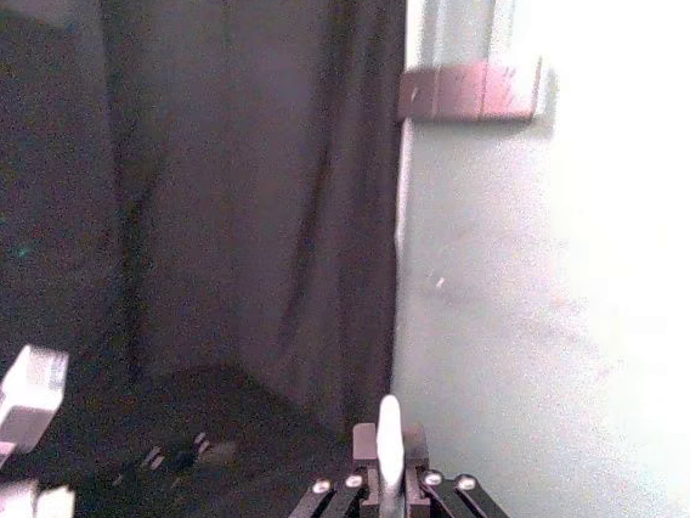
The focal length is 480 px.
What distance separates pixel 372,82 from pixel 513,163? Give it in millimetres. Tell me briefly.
distance from pixel 372,82 to pixel 513,163 is roughly 296 millimetres
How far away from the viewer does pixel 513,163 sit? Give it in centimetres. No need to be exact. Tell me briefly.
Measured from the camera, pixel 513,163 is 77 centimetres away.
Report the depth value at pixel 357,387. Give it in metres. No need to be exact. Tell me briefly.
Relative to the camera, pixel 357,387 sits at a depth of 0.98 metres.
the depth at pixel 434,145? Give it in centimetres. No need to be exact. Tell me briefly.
Looking through the camera, pixel 434,145 is about 88 centimetres away.
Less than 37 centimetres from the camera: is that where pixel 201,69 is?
no
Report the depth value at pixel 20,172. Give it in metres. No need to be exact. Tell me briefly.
From the viewpoint of this photo, pixel 20,172 is 0.65 metres away.
